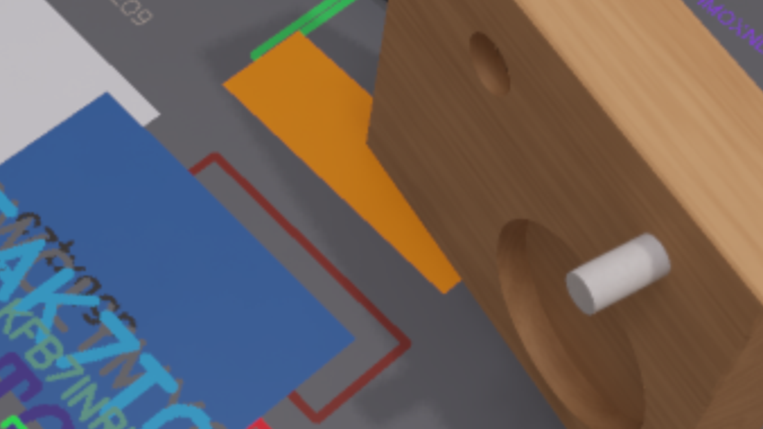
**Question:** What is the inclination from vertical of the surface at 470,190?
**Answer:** roughly 0°

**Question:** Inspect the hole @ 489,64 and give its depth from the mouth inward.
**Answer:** roughly 4 mm

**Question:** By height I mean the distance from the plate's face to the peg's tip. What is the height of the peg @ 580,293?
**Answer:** roughly 12 mm

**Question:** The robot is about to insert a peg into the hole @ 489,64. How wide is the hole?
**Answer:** roughly 11 mm

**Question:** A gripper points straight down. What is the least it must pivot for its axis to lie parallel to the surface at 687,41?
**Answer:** roughly 90°

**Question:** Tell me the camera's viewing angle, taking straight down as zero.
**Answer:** roughly 31°

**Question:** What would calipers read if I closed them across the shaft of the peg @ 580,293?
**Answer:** roughly 6 mm

